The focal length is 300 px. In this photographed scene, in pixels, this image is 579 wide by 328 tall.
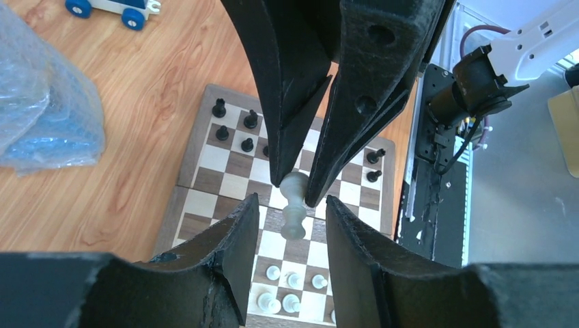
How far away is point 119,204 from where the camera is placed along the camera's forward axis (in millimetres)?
339

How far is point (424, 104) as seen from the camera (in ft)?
1.70

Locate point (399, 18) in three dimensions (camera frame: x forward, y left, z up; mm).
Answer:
(71, -25, 36)

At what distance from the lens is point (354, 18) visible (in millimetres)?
77

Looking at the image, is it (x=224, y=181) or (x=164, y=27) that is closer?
(x=224, y=181)

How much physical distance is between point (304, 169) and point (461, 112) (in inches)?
11.00

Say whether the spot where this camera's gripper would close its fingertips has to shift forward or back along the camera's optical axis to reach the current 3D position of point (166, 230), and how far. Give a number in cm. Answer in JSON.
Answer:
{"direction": "forward", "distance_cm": 17.3}

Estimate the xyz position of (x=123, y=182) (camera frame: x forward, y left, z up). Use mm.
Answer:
(346, 203, -18)

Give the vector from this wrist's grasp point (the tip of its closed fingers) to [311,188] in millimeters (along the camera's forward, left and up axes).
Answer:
(4, -10, 6)

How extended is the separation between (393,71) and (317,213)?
1.003ft

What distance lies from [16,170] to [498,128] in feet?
2.44

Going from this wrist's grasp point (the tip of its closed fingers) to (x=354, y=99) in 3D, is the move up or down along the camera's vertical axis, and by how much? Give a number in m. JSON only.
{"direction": "up", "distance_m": 0.042}

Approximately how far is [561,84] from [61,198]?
3.196ft

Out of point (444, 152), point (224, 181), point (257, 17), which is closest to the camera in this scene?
point (257, 17)

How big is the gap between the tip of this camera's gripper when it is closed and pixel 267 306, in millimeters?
229

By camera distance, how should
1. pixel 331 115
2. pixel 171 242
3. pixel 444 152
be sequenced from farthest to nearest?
1. pixel 444 152
2. pixel 171 242
3. pixel 331 115

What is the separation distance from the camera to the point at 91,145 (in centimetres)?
32.3

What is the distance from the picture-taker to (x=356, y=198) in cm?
40.5

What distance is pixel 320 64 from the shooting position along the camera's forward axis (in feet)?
0.51

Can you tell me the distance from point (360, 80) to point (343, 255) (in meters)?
0.06

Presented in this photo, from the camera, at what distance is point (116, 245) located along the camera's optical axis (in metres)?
0.33

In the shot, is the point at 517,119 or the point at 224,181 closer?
the point at 224,181

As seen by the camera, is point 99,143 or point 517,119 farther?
point 517,119

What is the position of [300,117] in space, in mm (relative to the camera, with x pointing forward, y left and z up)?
(154, -3, 26)

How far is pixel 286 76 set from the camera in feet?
0.40

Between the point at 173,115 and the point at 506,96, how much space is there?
461mm

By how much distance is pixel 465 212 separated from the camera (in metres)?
0.48
